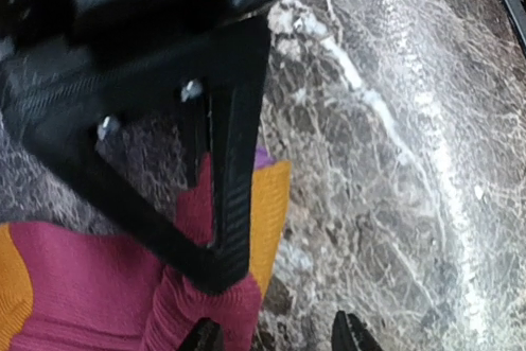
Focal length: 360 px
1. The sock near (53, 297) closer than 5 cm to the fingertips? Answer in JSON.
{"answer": false}
